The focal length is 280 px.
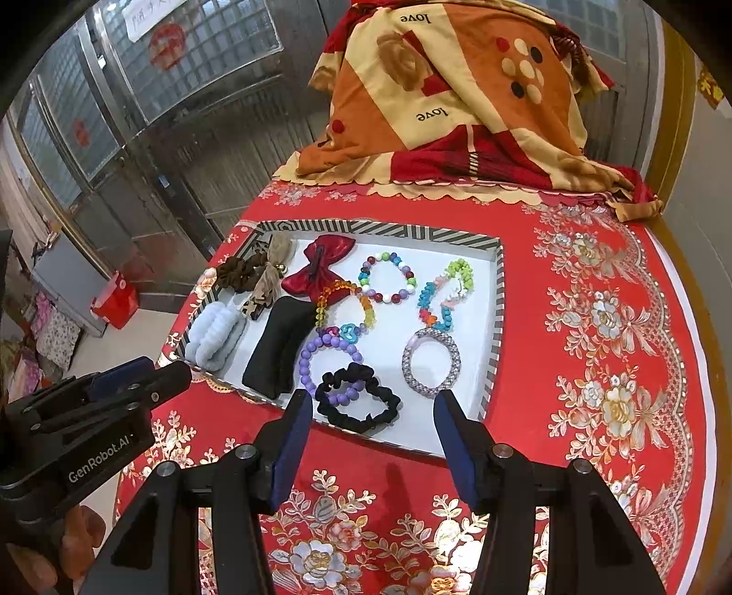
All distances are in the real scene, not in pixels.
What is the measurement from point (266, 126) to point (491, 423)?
889mm

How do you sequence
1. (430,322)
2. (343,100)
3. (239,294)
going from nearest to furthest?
(430,322), (239,294), (343,100)

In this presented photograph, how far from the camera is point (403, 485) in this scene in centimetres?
20.3

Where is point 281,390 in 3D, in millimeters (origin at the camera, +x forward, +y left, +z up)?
(249, 81, -61)

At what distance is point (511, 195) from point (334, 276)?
305 millimetres

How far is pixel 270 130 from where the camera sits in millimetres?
651

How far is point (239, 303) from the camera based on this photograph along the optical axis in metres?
0.342

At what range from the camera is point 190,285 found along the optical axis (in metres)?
1.487

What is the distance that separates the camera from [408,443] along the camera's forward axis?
0.715 feet

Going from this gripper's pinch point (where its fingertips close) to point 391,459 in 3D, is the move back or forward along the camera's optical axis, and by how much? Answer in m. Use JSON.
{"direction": "forward", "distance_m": 0.087}

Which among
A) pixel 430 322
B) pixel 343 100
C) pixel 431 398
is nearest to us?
pixel 431 398

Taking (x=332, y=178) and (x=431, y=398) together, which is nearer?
(x=431, y=398)

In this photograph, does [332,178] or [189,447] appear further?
[332,178]

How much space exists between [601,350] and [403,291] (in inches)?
8.99

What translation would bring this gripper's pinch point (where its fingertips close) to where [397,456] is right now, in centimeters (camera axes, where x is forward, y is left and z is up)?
(8.8, -2.3, -7.3)

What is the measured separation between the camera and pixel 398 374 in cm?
25.3

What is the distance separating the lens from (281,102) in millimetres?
566

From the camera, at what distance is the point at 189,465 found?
0.236 m

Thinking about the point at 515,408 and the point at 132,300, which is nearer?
the point at 515,408

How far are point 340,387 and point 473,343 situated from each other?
0.431ft

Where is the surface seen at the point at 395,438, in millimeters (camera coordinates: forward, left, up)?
(223, -22, -95)

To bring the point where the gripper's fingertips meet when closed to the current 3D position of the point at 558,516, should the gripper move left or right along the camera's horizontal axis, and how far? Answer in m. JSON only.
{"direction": "right", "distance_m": 0.053}

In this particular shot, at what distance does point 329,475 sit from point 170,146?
116.4 cm

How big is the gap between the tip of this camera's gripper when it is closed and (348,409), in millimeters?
123

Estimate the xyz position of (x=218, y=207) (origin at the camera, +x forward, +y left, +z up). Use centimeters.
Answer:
(96.2, 61.1, 48.0)

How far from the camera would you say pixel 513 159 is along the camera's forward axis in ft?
1.255

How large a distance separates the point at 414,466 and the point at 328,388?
101 millimetres
